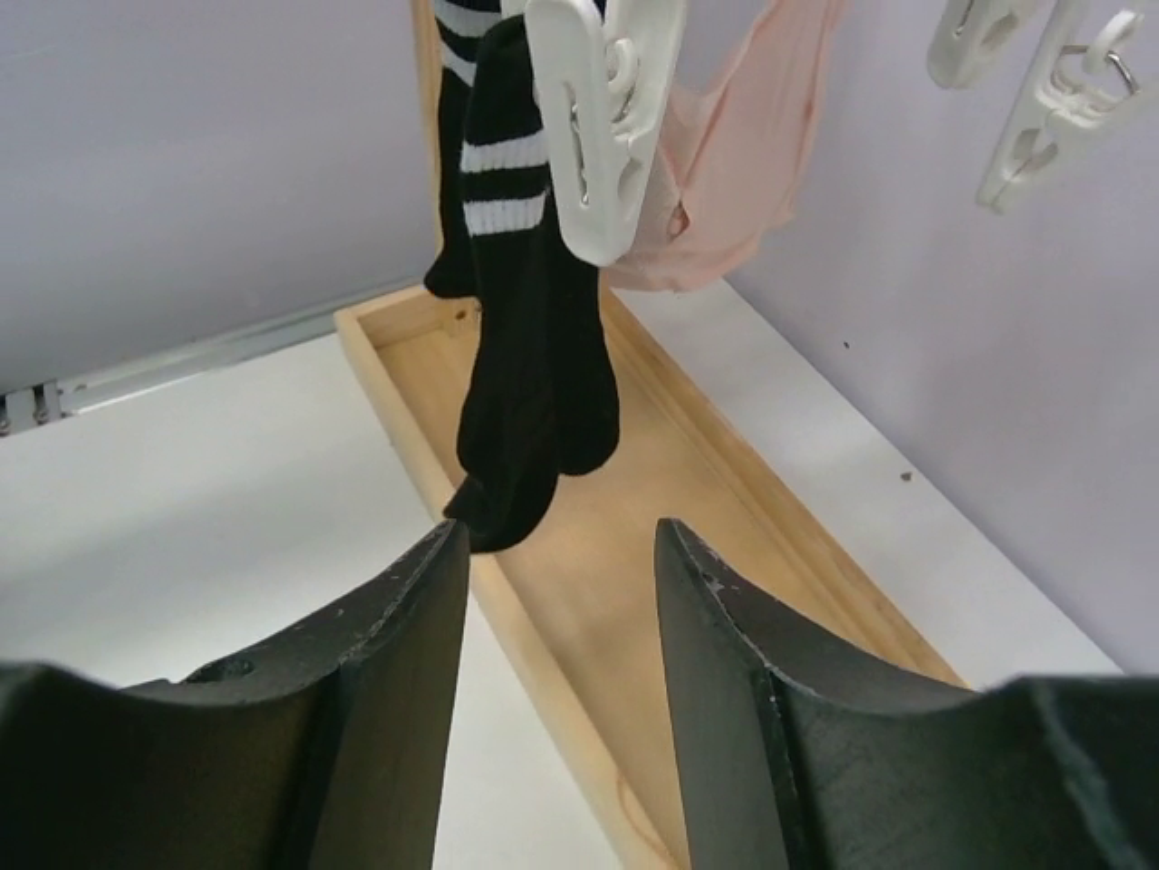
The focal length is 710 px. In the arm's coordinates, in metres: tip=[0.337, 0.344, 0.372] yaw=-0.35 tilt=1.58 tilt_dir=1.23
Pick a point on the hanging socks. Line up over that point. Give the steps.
Hanging socks: pixel (535, 345)
Spot straight below the gripper: (507, 861)
Gap right in the image: about -0.007 m (measured in the arm's xy plane; from this camera angle, the point appears right of the landing spot)
Gap up in the image: about 0.089 m
Image right, in the arm's axes = (cos(yaw), sin(yaw)) = (cos(-0.35), sin(-0.35)) = (0.939, -0.343)
Image up, in the arm's axes = (-sin(yaw), cos(yaw)) = (0.343, 0.939)
Move = gap right * image right + gap up * image up = -0.007 * (0.939, -0.343) + 0.089 * (0.343, 0.939) = (0.024, 0.086) m
New position = tip + move = (0.337, 0.344) + (0.024, 0.086) = (0.361, 0.430) m
Distance to move = sqrt(0.024^2 + 0.086^2) = 0.089 m
Already lined up (within 0.02 m)? 0.089 >= 0.02, so no
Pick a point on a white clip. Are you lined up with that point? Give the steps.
White clip: pixel (607, 107)
Spot straight below the gripper: (507, 861)
Gap right in the image: about 0.002 m
Gap up in the image: about 0.050 m
Image right, in the arm's axes = (cos(yaw), sin(yaw)) = (cos(-0.35), sin(-0.35)) = (0.939, -0.343)
Image up, in the arm's axes = (-sin(yaw), cos(yaw)) = (0.343, 0.939)
Move = gap right * image right + gap up * image up = 0.002 * (0.939, -0.343) + 0.050 * (0.343, 0.939) = (0.019, 0.046) m
New position = tip + move = (0.337, 0.344) + (0.019, 0.046) = (0.356, 0.390) m
Distance to move = sqrt(0.019^2 + 0.046^2) = 0.050 m
Lined up (within 0.02 m)? 0.050 >= 0.02, so no
